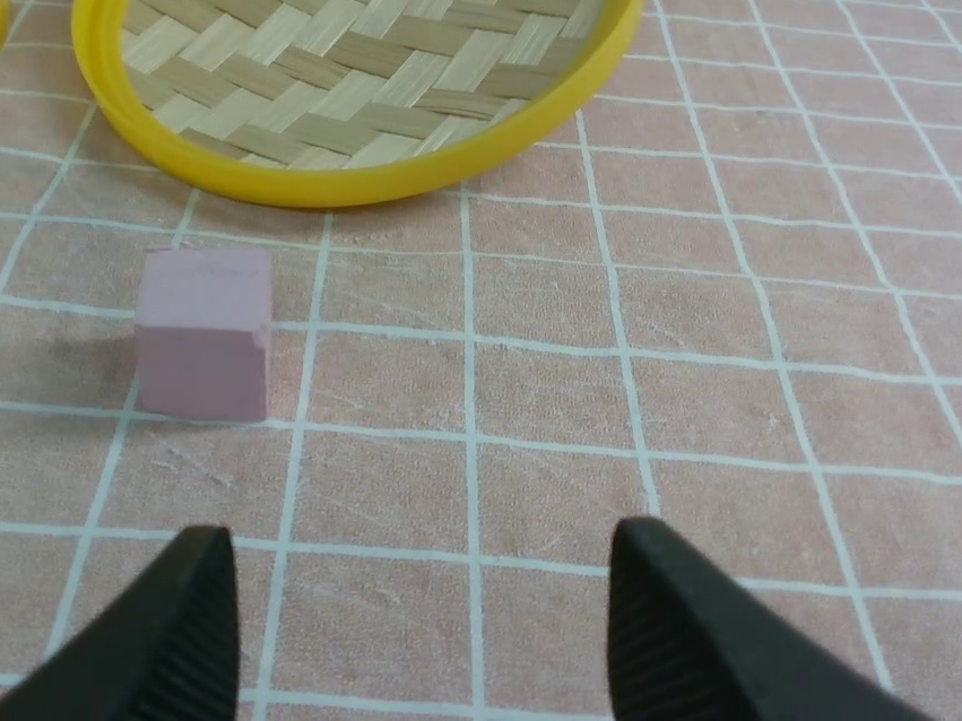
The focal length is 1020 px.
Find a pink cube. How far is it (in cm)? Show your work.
Pixel: (205, 293)
Endpoints: (204, 249), (204, 419)
Apparent size = 419 - 249 = 170 px
Physical size ≈ 4.7 cm
Distance from the camera = focal length · physical size / apparent size = 1020 · 4.7 / 170 = 28.2 cm
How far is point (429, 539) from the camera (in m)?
0.261
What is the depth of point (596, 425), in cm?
29.3
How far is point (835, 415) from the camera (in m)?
0.302
